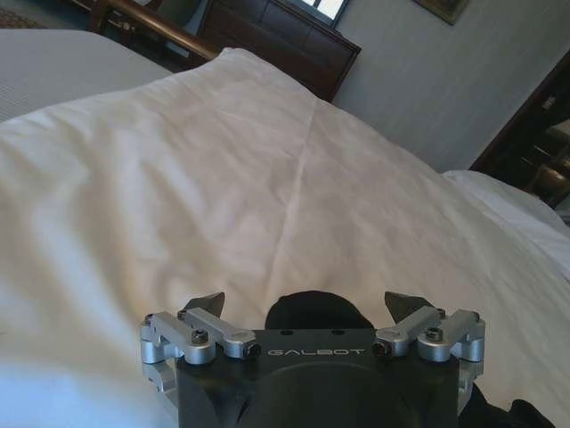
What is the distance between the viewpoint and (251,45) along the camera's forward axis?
2.65 metres

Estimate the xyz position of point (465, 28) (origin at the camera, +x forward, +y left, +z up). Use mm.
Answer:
(2906, -1486, 1583)

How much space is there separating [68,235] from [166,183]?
0.406 feet

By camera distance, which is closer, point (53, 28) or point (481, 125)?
point (53, 28)

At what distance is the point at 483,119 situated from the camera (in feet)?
10.58

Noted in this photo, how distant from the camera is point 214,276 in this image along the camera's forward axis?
0.28 meters

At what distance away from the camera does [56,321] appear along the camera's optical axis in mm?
184

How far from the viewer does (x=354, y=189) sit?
24.01 inches

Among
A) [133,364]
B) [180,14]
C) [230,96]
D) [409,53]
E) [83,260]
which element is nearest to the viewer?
[133,364]

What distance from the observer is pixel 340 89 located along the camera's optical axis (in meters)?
3.19

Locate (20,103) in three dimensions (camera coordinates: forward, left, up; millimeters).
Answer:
(653, 500, 216)

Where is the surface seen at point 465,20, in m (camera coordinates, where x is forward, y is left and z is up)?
(2.876, -1.471, 1.640)

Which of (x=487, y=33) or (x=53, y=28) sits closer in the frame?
(x=53, y=28)

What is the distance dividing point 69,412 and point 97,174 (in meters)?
0.21

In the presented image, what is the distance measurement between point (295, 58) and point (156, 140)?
2.55 m

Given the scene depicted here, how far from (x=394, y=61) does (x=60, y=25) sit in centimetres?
260.3

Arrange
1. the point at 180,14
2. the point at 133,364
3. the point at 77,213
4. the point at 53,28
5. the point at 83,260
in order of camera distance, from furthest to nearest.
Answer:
the point at 180,14 → the point at 53,28 → the point at 77,213 → the point at 83,260 → the point at 133,364

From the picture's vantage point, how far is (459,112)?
3.21 meters

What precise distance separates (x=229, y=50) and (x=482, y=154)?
287.4cm

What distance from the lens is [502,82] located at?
120.86 inches

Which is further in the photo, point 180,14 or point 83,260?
point 180,14

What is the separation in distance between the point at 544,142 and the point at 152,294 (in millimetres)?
3768

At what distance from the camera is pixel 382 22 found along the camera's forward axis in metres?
2.93
